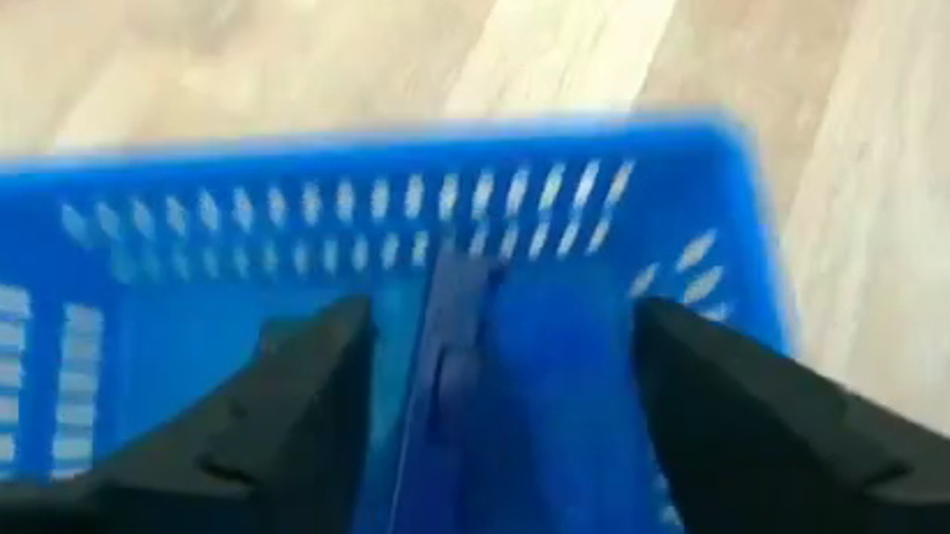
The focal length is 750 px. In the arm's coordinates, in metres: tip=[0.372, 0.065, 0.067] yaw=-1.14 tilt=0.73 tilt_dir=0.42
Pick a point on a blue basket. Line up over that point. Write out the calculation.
Blue basket: at (109, 264)
Spot straight below the gripper: (481, 367)
Gap right in the image ≈ -0.083 m
Gap up in the image ≈ 0.025 m
Image right, in the arm's axes = (cos(yaw), sin(yaw)) = (cos(-1.14), sin(-1.14)) = (0.418, -0.909)
Image up, in the arm's axes = (-sin(yaw), cos(yaw)) = (0.909, 0.418)
Move = gap right · image right + gap up · image up = -0.083 · (0.418, -0.909) + 0.025 · (0.909, 0.418) = (-0.012, 0.086) m
New position = tip + move = (0.372, 0.065) + (-0.012, 0.086) = (0.360, 0.151) m
Length of the move = √((-0.012)² + 0.086²) = 0.087 m
Already lined up (within 0.02 m)? 0.087 ≥ 0.02, so no
